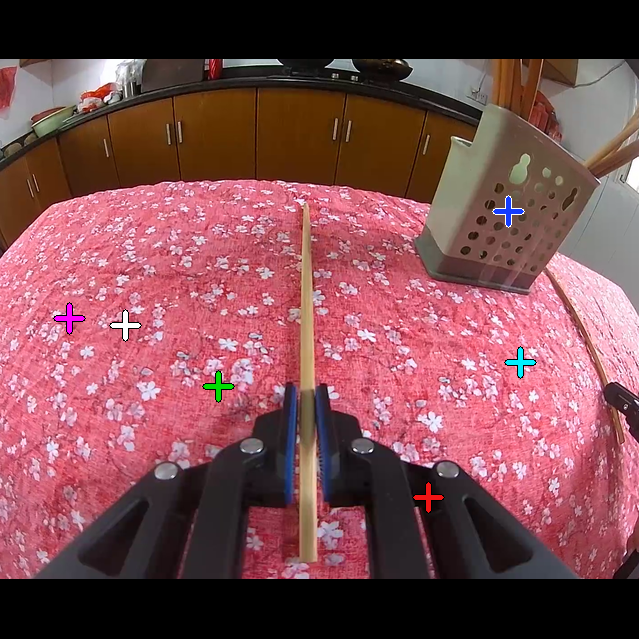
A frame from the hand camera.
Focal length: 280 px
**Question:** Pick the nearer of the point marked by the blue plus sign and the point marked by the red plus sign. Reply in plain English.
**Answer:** Of the point marked by the blue plus sign and the point marked by the red plus sign, the camera is closer to the point marked by the red plus sign.

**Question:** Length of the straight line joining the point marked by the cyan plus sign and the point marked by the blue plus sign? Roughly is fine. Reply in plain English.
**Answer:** The point marked by the cyan plus sign and the point marked by the blue plus sign are 110 mm apart.

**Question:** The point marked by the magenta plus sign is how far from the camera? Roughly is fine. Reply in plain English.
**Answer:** The depth of the point marked by the magenta plus sign is 135 mm.

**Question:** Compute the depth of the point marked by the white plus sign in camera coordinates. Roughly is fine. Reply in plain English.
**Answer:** The point marked by the white plus sign appears at a camera distance of 140 mm.

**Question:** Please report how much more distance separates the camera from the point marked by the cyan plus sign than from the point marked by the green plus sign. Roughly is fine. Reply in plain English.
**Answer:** The range offset of the point marked by the cyan plus sign beyond the point marked by the green plus sign is 36 mm.

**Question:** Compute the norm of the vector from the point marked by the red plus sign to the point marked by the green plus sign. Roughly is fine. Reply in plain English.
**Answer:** Going straight from the point marked by the red plus sign to the point marked by the green plus sign covers 105 mm.

